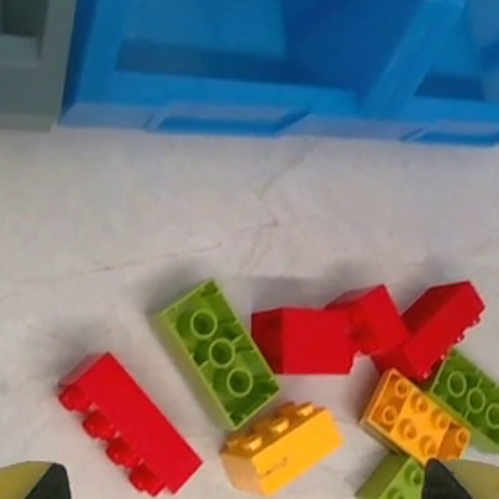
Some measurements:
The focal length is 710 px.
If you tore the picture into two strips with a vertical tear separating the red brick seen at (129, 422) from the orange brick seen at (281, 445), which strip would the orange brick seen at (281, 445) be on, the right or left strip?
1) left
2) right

2)

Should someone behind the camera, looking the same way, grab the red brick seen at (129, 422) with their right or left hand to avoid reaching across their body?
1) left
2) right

1)

